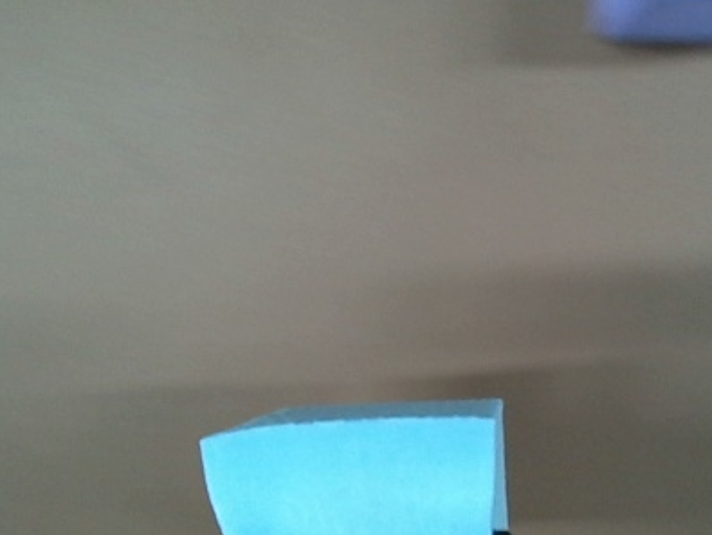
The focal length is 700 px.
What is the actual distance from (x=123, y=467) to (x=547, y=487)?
0.572 feet

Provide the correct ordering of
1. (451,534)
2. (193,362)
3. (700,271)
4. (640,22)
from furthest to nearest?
(193,362), (700,271), (640,22), (451,534)

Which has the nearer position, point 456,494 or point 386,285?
point 456,494

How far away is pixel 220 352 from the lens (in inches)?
11.12

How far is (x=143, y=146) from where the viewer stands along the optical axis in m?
0.278

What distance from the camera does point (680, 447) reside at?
26.5 centimetres

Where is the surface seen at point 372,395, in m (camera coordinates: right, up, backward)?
(0.007, -0.051, -0.278)

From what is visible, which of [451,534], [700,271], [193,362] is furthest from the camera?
[193,362]

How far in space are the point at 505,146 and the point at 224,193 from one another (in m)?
0.109

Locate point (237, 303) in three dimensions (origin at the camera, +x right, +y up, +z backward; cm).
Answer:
(-4.6, -1.5, -28.0)

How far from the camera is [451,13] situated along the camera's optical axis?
0.850 ft

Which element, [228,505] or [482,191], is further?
[482,191]

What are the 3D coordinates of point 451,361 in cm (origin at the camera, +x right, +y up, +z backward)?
(3.8, -3.7, -27.2)

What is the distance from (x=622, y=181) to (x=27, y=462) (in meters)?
0.265

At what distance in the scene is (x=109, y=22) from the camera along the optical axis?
274 mm

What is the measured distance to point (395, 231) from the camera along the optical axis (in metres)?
0.270

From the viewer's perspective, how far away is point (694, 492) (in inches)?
10.48

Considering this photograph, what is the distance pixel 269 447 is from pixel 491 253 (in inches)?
6.04

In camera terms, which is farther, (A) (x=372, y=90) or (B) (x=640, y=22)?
(A) (x=372, y=90)

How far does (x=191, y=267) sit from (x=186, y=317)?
0.067 feet

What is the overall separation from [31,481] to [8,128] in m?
0.143

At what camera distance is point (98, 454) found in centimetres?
29.3

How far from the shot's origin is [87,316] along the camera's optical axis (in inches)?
11.30
